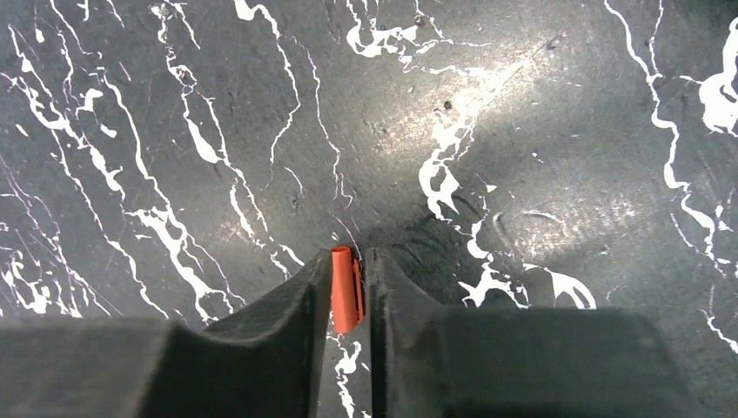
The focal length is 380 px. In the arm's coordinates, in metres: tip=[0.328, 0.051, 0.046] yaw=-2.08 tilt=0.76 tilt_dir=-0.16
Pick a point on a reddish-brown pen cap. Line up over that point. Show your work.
Reddish-brown pen cap: pixel (345, 287)
Where the gripper would land: (373, 236)
Error right in the picture ≈ -0.011 m
Error up in the picture ≈ -0.025 m
Picture right, in the arm's axes = (cos(yaw), sin(yaw)) = (cos(-2.08), sin(-2.08)) = (-0.487, -0.873)
Picture up, in the arm's axes = (-sin(yaw), cos(yaw)) = (0.873, -0.487)
Move = error right * picture right + error up * picture up = -0.011 * (-0.487, -0.873) + (-0.025) * (0.873, -0.487) = (-0.016, 0.022) m
New position = tip + move = (0.328, 0.051) + (-0.016, 0.022) = (0.312, 0.073) m
Length of the move = sqrt((-0.016)^2 + 0.022^2) = 0.027 m
Lined up already (within 0.02 m)? 0.027 >= 0.02, so no
